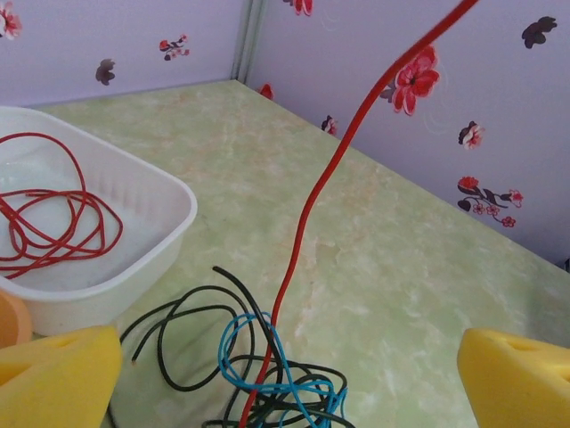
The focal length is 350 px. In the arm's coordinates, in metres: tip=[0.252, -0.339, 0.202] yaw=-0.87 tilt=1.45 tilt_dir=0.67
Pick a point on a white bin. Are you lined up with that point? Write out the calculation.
White bin: at (178, 192)
Where the gripper would land if it went straight down: below the picture
Gap right in the picture ≈ -0.077 m
Gap up in the picture ≈ 0.213 m
Picture right, in the arm's axes = (cos(yaw), sin(yaw)) = (cos(-0.87), sin(-0.87)) = (0.645, -0.764)
Picture up, in the arm's axes = (-sin(yaw), cos(yaw)) = (0.764, 0.645)
Move = gap right × picture right + gap up × picture up = -0.077 × (0.645, -0.764) + 0.213 × (0.764, 0.645) = (0.113, 0.196) m
Target = tip + move = (0.252, -0.339) + (0.113, 0.196) = (0.365, -0.143) m
Distance to move = √(0.113² + 0.196²) = 0.226 m
Lined up (within 0.02 m)? 0.226 ≥ 0.02, so no
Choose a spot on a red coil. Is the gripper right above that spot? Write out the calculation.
Red coil: at (52, 223)
Where the gripper would land if it went straight down: below the picture
Gap right in the picture ≈ -0.185 m
Gap up in the picture ≈ 0.193 m
Picture right, in the arm's axes = (cos(yaw), sin(yaw)) = (cos(-0.87), sin(-0.87)) = (0.645, -0.764)
Picture up, in the arm's axes = (-sin(yaw), cos(yaw)) = (0.764, 0.645)
Move = gap right × picture right + gap up × picture up = -0.185 × (0.645, -0.764) + 0.193 × (0.764, 0.645) = (0.028, 0.266) m
Target = tip + move = (0.252, -0.339) + (0.028, 0.266) = (0.280, -0.073) m
Distance to move = √(0.028² + 0.266²) = 0.267 m
Lined up (within 0.02 m)? 0.267 ≥ 0.02, so no
